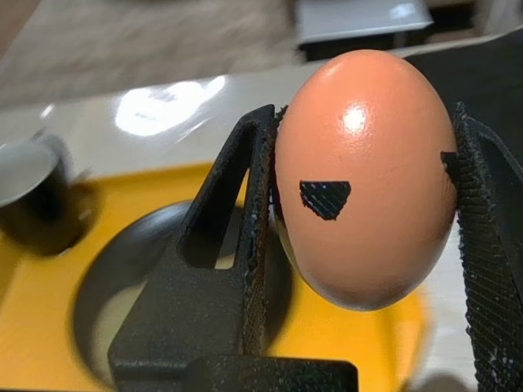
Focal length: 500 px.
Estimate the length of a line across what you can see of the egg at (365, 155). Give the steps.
Actual size ≈ 5.7 cm
Endpoints: (365, 50), (365, 310)
Size in pixels = 310 − 50 = 260 px
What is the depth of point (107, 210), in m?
0.55
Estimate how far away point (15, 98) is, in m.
2.24
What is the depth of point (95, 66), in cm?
236.2
